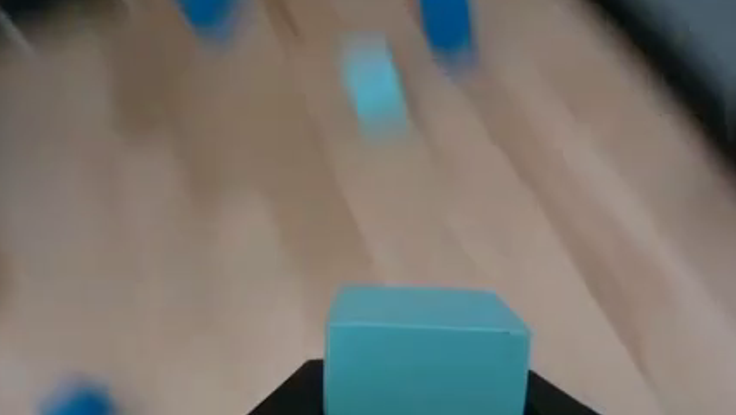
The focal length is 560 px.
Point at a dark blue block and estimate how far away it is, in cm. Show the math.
Pixel: (455, 42)
Opposite edges: (422, 18), (468, 14)
Size in the image = sqrt((468 - 422)^2 + (18 - 14)^2) = 46 px
Real size ≈ 2.9 cm
Depth = focal length * real size / size in the image = 560 * 2.9 / 46 = 35.3 cm
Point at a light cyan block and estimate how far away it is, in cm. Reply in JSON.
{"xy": [429, 346], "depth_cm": 8.9}
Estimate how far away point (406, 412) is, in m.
0.091
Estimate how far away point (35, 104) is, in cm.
43.6
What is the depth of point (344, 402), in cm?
9.0
